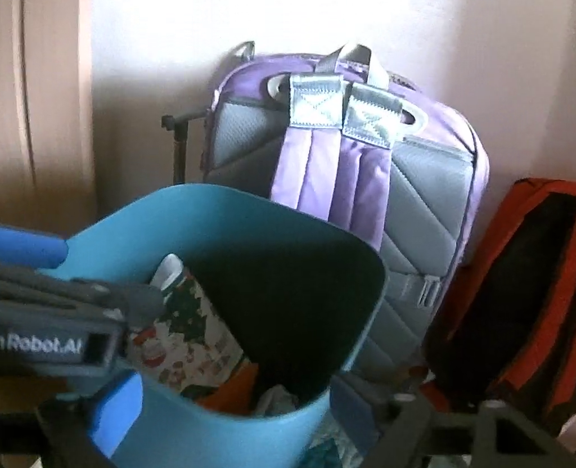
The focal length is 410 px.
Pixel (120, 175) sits 79.3 centimetres from the camera.
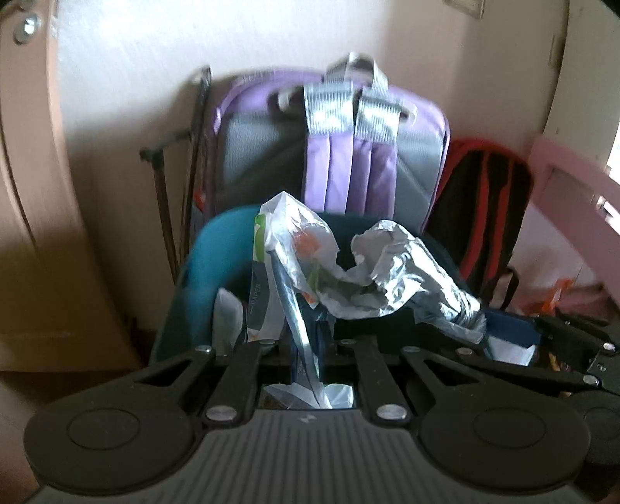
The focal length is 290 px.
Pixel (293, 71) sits 24.9 centimetres from the camera.
